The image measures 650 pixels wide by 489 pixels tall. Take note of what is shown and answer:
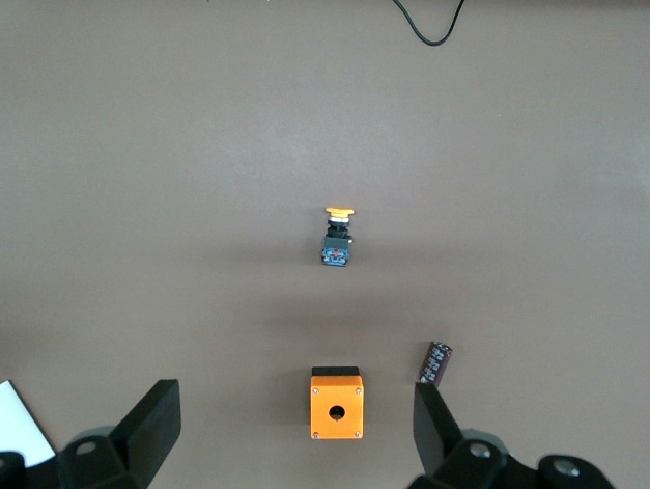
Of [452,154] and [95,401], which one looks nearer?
[452,154]

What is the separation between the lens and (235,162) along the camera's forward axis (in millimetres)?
561

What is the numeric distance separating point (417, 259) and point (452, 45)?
298 mm

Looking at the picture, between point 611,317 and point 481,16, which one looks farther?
point 611,317

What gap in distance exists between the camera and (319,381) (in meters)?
0.56

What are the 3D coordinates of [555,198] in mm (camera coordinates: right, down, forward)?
(332, -66, 573)

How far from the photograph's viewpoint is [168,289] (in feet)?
1.92

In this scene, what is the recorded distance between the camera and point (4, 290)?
581 millimetres

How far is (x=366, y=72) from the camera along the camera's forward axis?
1.793 feet

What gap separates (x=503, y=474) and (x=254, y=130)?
1.721 ft

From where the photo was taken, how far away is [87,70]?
1.778 ft

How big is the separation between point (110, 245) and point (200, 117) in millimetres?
224

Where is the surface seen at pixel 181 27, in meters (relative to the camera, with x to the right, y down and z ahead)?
(-0.192, -0.291, 0.536)

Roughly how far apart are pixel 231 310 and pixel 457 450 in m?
0.52

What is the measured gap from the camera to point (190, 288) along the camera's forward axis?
584mm

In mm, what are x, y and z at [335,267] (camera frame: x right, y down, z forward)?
(15, 33, 583)

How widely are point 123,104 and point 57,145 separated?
11.1 centimetres

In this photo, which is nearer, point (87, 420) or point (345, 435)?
point (345, 435)

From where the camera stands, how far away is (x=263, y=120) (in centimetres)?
55.3

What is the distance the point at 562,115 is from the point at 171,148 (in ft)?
1.80

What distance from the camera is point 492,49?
1.786ft
